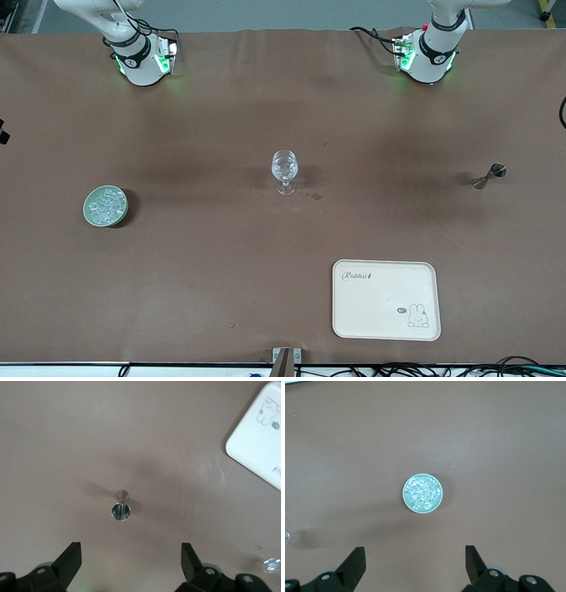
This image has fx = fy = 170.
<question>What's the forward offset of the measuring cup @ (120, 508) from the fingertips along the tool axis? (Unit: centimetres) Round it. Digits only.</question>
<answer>26</answer>
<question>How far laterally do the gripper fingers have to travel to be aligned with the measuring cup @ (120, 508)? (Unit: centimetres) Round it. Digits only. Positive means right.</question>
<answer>-4</answer>
